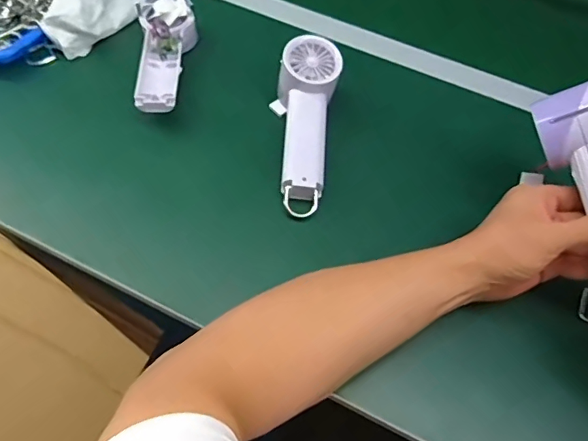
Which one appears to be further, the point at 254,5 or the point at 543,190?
the point at 254,5

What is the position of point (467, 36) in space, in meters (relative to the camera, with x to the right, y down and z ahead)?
(0.307, -0.325, 0.842)

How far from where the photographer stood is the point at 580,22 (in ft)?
2.302

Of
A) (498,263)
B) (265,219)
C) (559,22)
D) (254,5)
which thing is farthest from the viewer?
(559,22)

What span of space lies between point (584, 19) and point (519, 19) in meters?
0.099

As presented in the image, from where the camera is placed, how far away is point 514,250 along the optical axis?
0.368m

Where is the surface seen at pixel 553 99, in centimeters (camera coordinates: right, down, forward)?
(22.0, -10.2, 40.3)

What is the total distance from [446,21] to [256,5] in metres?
0.375

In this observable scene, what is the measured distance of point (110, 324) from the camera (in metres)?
0.523

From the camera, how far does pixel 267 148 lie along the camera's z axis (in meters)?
0.565

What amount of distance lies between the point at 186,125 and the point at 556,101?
0.381 m

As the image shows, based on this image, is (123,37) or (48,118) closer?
(48,118)

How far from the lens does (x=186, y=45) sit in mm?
564

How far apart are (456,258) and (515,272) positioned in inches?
1.80

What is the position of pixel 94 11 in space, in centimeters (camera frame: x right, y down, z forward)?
(-23.9, -25.2, 58.8)

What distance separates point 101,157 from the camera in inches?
21.66

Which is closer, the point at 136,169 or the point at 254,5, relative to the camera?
the point at 136,169

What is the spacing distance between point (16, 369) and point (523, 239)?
470mm

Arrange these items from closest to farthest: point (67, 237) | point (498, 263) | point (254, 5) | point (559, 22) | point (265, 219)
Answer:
point (498, 263), point (67, 237), point (265, 219), point (254, 5), point (559, 22)

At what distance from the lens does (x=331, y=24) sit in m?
0.631

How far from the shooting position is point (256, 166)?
1.887 feet

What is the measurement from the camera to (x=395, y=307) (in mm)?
373

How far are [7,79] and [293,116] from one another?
34.2 cm
